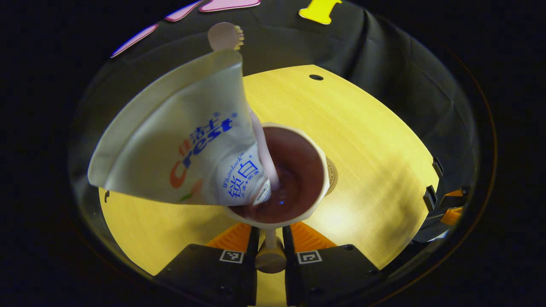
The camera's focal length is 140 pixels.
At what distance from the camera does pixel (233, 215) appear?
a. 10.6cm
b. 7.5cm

b.

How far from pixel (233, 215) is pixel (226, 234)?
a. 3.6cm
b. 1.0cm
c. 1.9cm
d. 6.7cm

a.

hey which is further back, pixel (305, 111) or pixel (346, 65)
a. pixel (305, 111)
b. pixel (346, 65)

b.

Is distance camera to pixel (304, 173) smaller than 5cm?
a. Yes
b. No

b.

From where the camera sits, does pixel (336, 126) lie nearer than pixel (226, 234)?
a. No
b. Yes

a.

